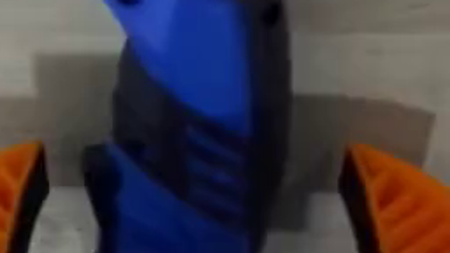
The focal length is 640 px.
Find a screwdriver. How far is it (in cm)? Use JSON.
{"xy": [187, 169], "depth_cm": 16.9}
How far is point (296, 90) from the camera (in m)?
0.197
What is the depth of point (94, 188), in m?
0.199
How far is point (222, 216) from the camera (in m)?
0.178
